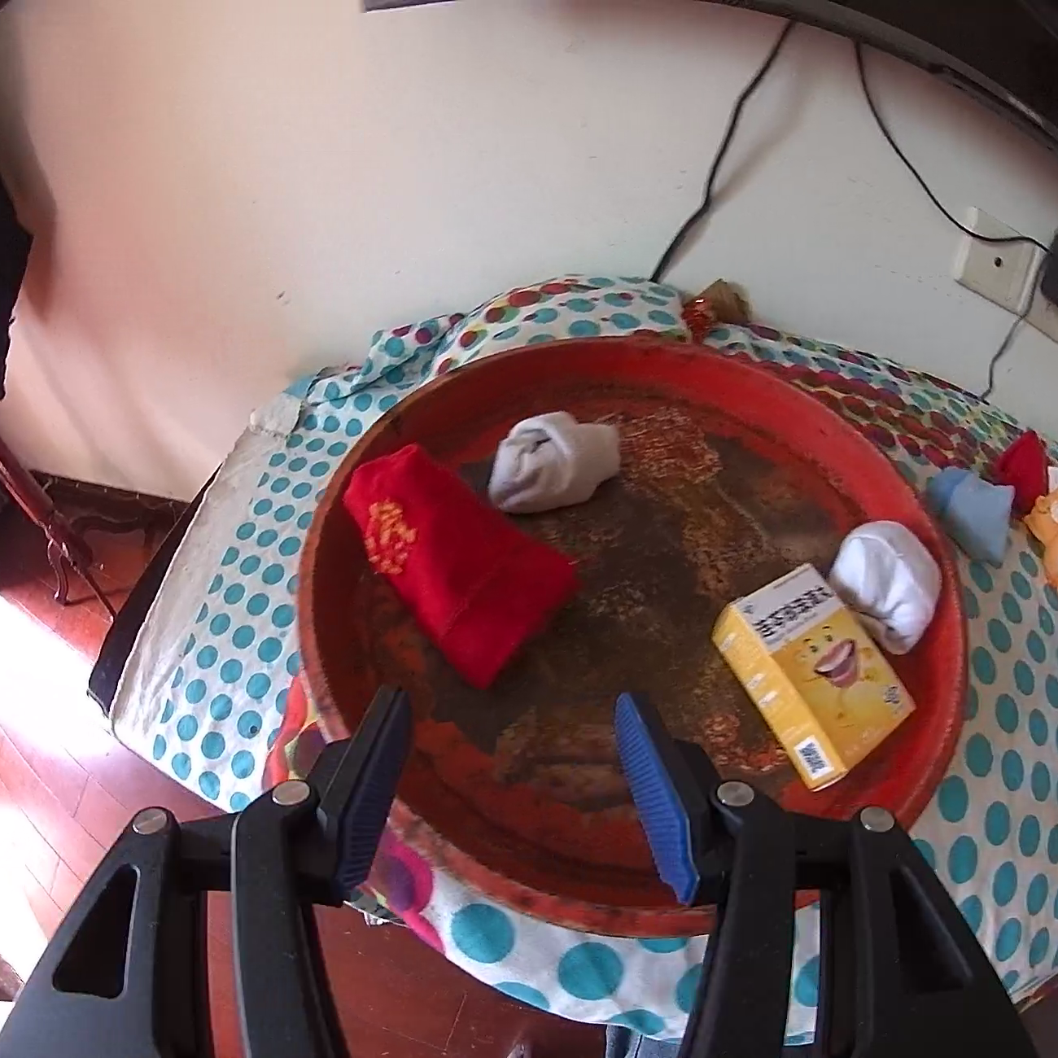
Is the red pouch narrow enough to grasp if the fingers open to 10 cm?
=> yep
Is the red pouch to the right of the yellow box at [814, 676] or to the left of it, in the image?
=> left
Can you tell me if the round red tray at [920, 522] is right or left of the red pouch in this shot?
=> right
